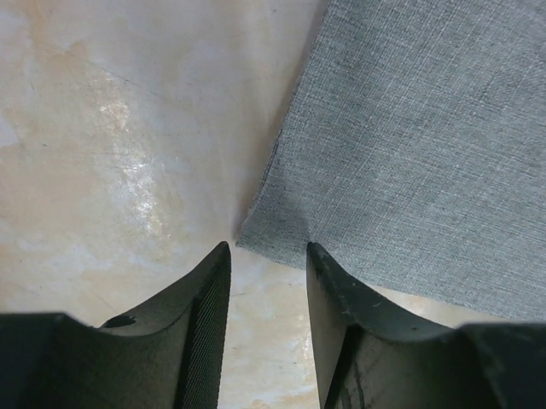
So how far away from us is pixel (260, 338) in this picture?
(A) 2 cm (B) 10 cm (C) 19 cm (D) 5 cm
(C)
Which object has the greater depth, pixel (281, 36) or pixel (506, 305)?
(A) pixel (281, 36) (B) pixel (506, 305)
(B)
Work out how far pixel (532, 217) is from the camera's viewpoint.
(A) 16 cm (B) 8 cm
(A)
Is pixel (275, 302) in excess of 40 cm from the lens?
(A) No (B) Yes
(A)
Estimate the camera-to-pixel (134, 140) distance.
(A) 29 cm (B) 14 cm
(B)
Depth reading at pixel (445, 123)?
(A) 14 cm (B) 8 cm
(A)
